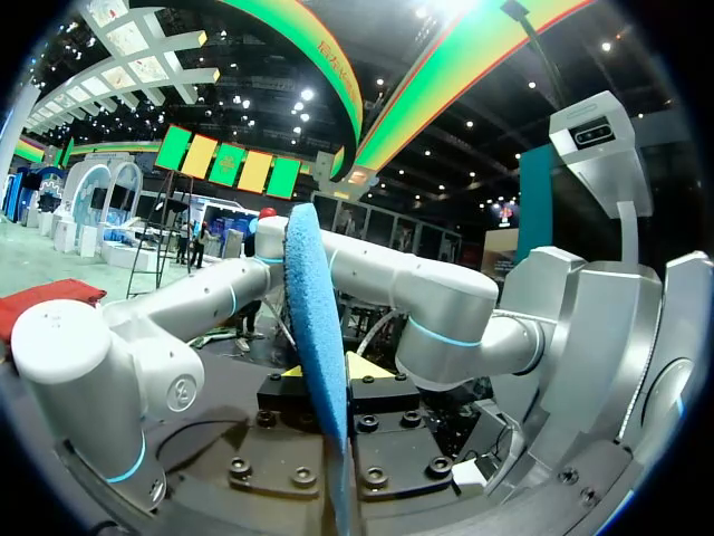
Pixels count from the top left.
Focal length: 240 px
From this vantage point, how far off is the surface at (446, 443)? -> Roughly 128 cm.
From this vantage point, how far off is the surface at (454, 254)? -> Roughly 251 cm.
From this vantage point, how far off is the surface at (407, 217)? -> Roughly 241 cm.
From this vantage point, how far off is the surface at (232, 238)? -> Roughly 627 cm.
